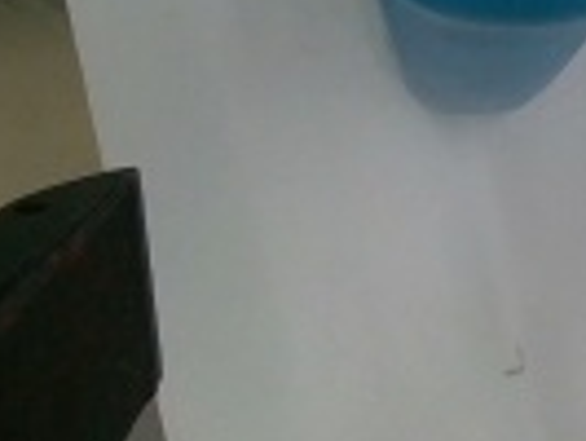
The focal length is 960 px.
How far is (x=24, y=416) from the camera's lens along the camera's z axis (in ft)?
0.259

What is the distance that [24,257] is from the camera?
3.24 inches

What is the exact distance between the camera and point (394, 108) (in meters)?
0.269

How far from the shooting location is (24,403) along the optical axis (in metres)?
0.079

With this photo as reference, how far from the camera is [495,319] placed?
0.267 m

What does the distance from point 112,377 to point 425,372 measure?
18.8 centimetres

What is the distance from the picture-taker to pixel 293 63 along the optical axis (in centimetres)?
27.3

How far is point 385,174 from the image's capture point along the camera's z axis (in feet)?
0.886

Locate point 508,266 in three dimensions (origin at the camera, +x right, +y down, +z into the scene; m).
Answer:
(0.061, 0.013, 0.266)

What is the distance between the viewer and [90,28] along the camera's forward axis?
282 mm

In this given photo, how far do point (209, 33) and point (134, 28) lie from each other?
2.1 cm

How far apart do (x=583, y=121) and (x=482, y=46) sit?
0.433 feet

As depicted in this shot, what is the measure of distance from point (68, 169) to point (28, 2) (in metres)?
0.089

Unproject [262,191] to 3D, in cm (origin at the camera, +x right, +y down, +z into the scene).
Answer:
(-0.7, -0.8, 27.6)

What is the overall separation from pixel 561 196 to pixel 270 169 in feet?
0.270

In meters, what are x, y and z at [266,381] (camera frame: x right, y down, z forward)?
(-0.006, 0.045, 0.278)

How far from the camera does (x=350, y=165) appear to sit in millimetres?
271
